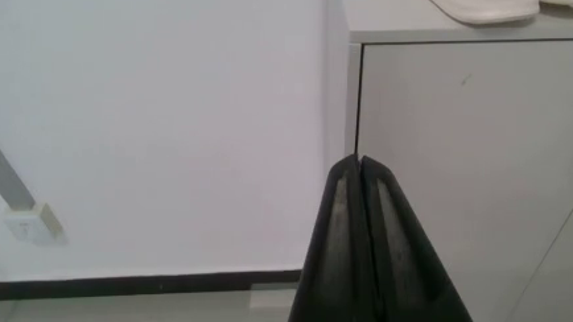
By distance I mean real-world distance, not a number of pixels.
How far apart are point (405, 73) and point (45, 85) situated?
0.401m

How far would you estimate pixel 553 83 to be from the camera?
242 mm

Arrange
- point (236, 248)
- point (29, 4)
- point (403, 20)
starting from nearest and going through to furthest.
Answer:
point (403, 20) → point (29, 4) → point (236, 248)

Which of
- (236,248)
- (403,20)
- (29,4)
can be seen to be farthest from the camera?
(236,248)

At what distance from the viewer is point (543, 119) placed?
258mm

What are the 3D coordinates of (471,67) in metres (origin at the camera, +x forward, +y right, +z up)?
(0.234, 0.103, 0.052)

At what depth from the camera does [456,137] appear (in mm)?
266

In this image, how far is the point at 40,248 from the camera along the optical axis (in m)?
0.641

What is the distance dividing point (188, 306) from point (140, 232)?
0.160m

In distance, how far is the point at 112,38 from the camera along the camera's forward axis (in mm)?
445

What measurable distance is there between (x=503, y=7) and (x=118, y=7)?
1.146 feet

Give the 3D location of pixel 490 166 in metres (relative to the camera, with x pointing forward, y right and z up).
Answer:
(0.284, 0.140, -0.004)

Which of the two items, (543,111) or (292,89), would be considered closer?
(543,111)

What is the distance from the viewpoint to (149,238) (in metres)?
0.627

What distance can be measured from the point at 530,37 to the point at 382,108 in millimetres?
87

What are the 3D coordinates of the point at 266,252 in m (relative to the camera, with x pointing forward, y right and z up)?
(0.652, -0.032, -0.140)

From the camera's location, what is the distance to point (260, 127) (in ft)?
1.657

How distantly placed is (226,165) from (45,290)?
0.401m

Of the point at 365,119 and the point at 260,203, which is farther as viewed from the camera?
the point at 260,203

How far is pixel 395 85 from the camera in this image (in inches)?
9.45

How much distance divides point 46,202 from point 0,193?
5.0cm

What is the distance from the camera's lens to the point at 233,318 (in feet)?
2.219

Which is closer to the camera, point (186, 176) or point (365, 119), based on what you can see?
point (365, 119)
